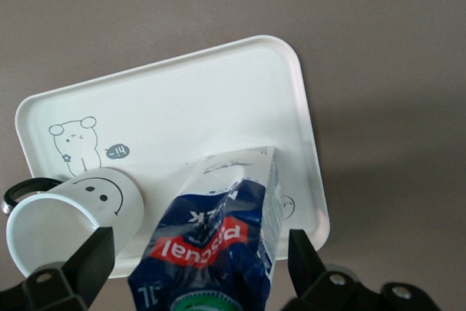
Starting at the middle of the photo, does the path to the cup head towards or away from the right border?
Away from
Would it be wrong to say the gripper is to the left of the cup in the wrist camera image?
Yes
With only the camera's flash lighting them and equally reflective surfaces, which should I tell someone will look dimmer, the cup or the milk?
The cup
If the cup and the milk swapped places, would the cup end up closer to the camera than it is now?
Yes
